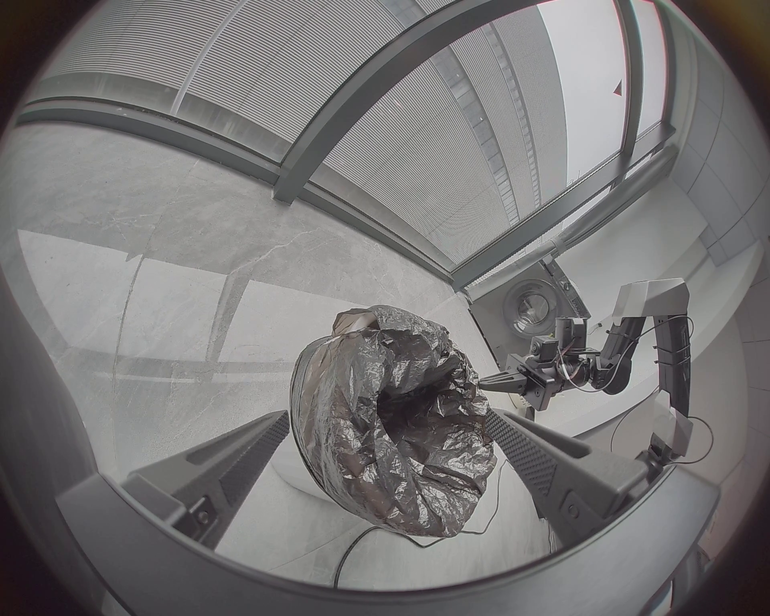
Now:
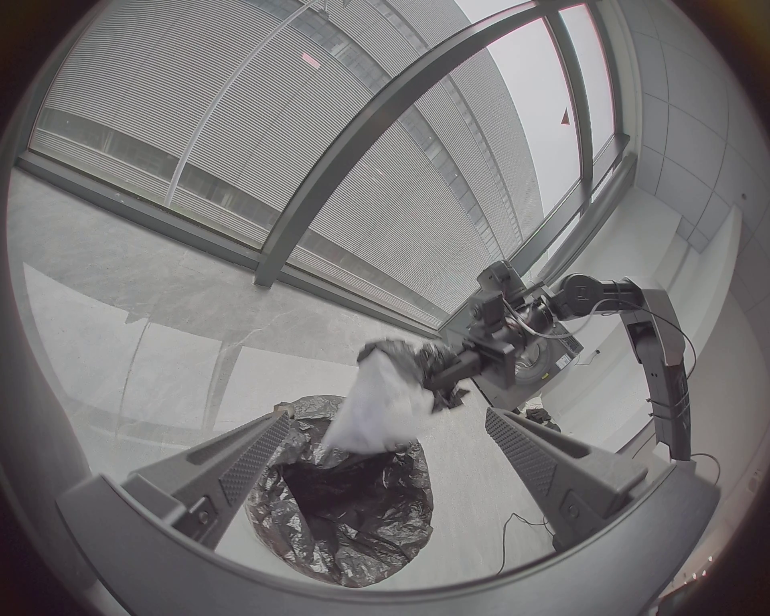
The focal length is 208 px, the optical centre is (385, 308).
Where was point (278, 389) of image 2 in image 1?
[304, 310]
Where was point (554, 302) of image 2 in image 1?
moved
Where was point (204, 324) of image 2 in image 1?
[220, 236]
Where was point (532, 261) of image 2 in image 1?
[551, 224]
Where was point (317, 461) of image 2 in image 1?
[396, 382]
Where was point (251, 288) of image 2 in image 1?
[270, 202]
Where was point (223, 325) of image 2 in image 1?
[242, 239]
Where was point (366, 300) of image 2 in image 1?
[386, 231]
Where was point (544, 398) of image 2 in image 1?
hidden
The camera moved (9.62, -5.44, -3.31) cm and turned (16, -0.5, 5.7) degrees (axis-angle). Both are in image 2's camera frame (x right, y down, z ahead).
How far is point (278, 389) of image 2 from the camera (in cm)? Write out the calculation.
In image 1: (304, 310)
Lens distortion: too large to triangulate
Depth by eye: about 46.3 cm
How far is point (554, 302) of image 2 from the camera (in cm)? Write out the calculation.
In image 1: it moved, so can't triangulate
Depth by eye: about 24.3 cm
